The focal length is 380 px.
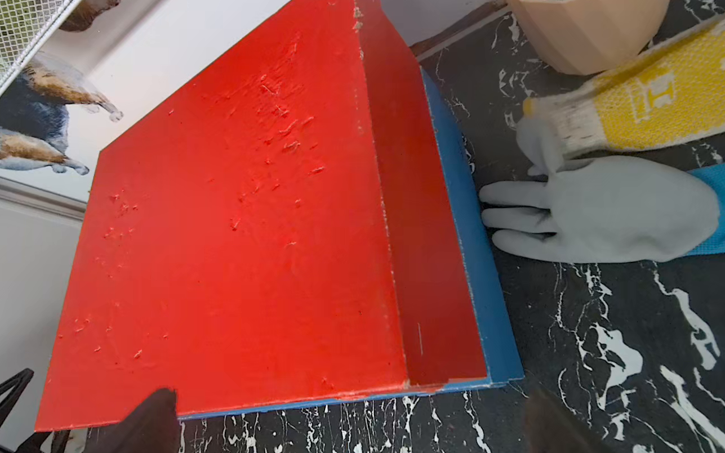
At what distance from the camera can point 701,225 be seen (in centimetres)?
28.8

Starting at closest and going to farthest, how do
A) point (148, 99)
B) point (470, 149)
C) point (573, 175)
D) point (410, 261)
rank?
point (410, 261)
point (573, 175)
point (470, 149)
point (148, 99)

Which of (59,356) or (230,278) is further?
(59,356)

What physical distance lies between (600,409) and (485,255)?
0.135 metres

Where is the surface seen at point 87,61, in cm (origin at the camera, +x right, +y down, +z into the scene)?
(-38.5, -21.6, 50.1)

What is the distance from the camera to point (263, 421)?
496 mm

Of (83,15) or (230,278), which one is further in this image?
(83,15)

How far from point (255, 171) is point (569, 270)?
28.1 centimetres

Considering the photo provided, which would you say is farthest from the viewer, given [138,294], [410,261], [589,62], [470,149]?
[470,149]

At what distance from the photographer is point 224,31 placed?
0.484 metres

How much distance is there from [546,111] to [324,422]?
1.279 ft

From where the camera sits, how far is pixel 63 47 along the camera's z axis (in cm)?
48.0

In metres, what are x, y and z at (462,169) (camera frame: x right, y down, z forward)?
(0.097, -0.053, 0.370)

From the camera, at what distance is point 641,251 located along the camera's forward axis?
30.7cm

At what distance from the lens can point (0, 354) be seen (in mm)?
665

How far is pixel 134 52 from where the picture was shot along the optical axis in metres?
0.499

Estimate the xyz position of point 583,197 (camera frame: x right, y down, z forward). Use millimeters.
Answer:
(182, -24, 316)

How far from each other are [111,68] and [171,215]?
378 millimetres

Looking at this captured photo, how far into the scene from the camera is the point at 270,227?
21.9 cm

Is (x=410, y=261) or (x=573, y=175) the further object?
(x=573, y=175)

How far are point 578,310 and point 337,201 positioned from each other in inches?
9.95

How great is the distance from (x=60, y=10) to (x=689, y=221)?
1.693 ft

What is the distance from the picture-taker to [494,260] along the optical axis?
1.228 feet
